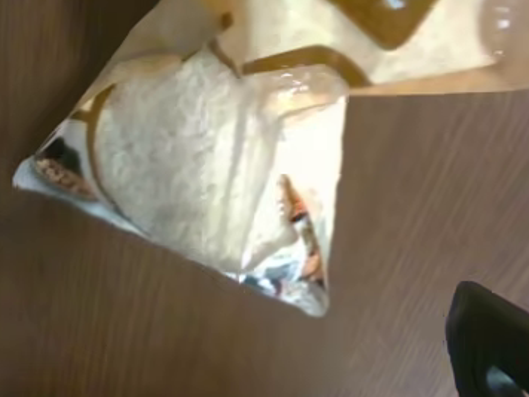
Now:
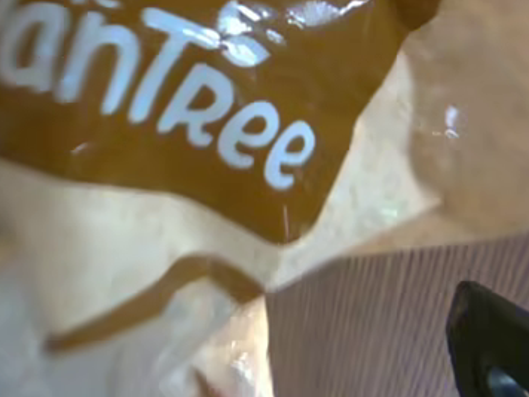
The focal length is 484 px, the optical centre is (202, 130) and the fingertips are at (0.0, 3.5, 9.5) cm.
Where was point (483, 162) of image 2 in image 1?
[527, 35]
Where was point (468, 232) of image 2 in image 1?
[508, 85]
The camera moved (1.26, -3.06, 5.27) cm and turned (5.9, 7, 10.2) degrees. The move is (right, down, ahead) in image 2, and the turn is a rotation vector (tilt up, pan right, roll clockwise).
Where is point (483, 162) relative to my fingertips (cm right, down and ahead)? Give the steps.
In image 1: (527, 35)
Lens distortion: small
Without the rotation = (527, 35) rotated by (-5.9, -7, -10.2) degrees = (427, 44)
Shift in y = 44 - 162 = -118 px
Pixels from centre = 44 - 130 = -86 px
Depth = (focal length × move down - pixels from centre × move ahead) / shift = (484 × (-3.06) - (-86) × 5.27) / (-118) = (-1481.04 - (-453.22)) / (-118) = -1027.82 / (-118) = 8.7 cm
Right of the camera = (x - centre x) × depth / focal length = (483 - 202) × 8.7 / 484 = 5.1 cm
Down from the camera = (y - centre y) × depth / focal length = (162 - 130) × 8.7 / 484 = 0.6 cm
From the fingertips = (right, down, depth) - fingertips = (5.1, 0.6, 8.7) - (0.0, 3.5, 9.5) = (5.1, -2.9, -0.8) cm
Is that point where the fingertips would close? no
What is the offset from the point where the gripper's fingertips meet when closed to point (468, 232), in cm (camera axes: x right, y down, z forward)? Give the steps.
In image 1: (508, 85)
Lens distortion: small
Without the rotation = (508, 85) rotated by (-5.9, -7, -10.2) degrees = (421, 92)
Shift in y = 92 - 232 = -140 px
Pixels from centre = 92 - 130 = -38 px
Depth = (focal length × move down - pixels from centre × move ahead) / shift = (484 × (-3.06) - (-38) × 5.27) / (-140) = (-1481.04 - (-200.26)) / (-140) = -1280.78 / (-140) = 9.1 cm
Right of the camera = (x - centre x) × depth / focal length = (468 - 202) × 9.1 / 484 = 5.0 cm
Down from the camera = (y - centre y) × depth / focal length = (232 - 130) × 9.1 / 484 = 1.9 cm
From the fingertips = (right, down, depth) - fingertips = (5.0, 1.9, 9.1) - (0.0, 3.5, 9.5) = (5.0, -1.6, -0.4) cm
Is that point where the fingertips would close? no
